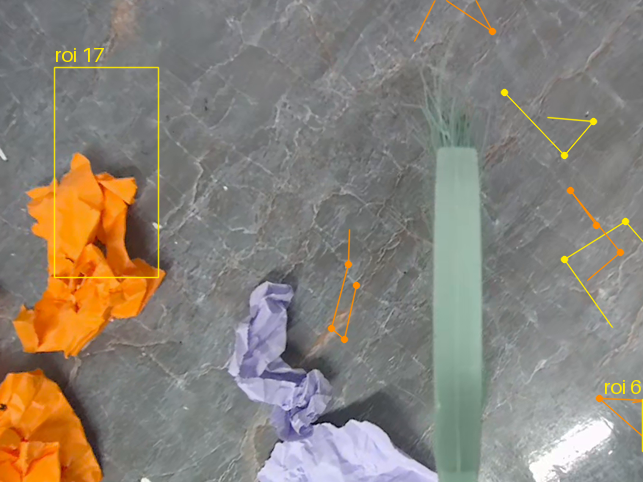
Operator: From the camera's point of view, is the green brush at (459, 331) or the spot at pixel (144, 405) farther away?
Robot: spot at pixel (144, 405)
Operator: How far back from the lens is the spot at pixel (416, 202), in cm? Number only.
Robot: 23.6
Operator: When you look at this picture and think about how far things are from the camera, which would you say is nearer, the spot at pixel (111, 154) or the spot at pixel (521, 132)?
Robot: spot at pixel (521, 132)
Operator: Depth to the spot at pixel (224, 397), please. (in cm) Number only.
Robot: 25.6
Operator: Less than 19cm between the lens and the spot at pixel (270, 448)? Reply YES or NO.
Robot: NO
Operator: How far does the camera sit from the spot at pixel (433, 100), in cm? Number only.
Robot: 23.8
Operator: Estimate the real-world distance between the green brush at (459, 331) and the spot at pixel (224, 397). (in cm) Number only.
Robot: 18.9
